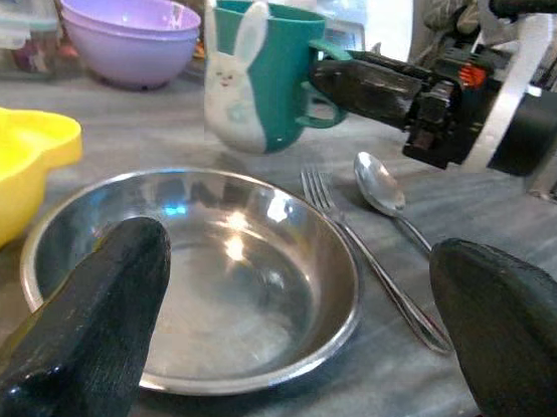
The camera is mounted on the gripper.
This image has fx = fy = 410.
the steel bowl located at (197, 270)-the spot at (68, 255) closer to camera: The spot at (68, 255).
the spot at (469, 362) depth: 8 cm.
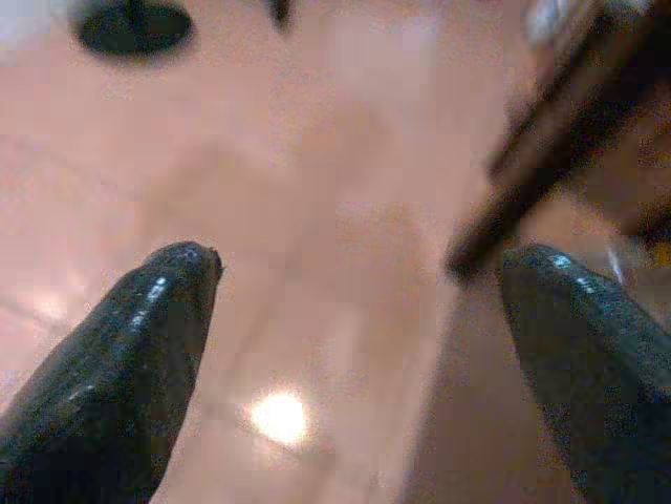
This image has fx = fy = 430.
the spot at (401, 405)-the spot at (359, 219) closer to camera: The spot at (401, 405).
the spot at (237, 205) depth: 91 cm.
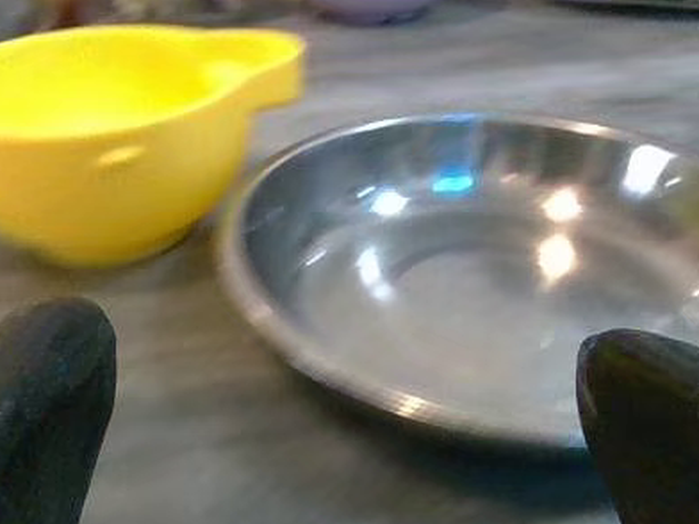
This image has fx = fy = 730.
the spot at (248, 371)-the plate located at (530, 270) closer to camera: The spot at (248, 371).
the spot at (341, 70) depth: 42 cm.
